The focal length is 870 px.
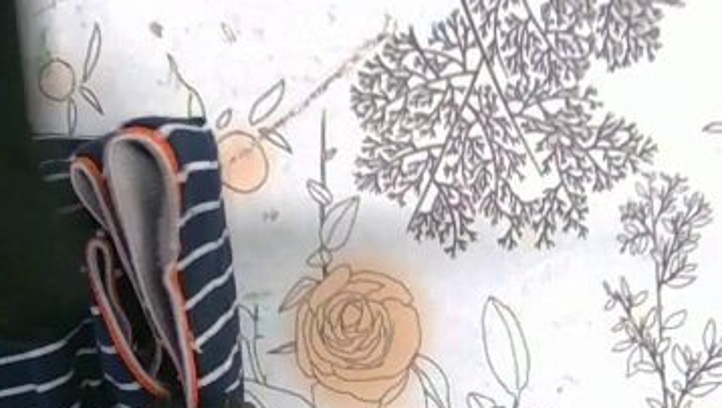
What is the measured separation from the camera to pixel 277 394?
0.587 ft

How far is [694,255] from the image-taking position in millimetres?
187

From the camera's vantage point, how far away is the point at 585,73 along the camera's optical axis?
0.611 ft

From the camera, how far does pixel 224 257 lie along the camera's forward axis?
0.155m

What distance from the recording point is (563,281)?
0.184m

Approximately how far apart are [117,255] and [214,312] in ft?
0.067

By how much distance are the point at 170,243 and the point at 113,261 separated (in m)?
0.013

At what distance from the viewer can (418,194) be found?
183mm

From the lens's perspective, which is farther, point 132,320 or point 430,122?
point 430,122

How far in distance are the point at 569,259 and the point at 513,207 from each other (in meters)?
0.016

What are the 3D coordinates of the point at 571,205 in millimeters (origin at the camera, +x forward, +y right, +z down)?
(185, 41, 1)

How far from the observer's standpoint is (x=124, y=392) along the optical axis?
0.488ft

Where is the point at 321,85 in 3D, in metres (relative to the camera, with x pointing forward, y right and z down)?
(0.182, -0.009, -0.024)

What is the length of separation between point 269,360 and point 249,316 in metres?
0.010

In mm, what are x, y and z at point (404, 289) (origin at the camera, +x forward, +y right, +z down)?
(182, 8, 18)

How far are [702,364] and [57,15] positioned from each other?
0.494ft

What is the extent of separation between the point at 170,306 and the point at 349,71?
65 mm

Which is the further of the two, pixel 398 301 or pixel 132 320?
pixel 398 301

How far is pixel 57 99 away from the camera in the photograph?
0.584ft

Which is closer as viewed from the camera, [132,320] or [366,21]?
[132,320]

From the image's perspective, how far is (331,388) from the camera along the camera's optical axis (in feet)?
0.591
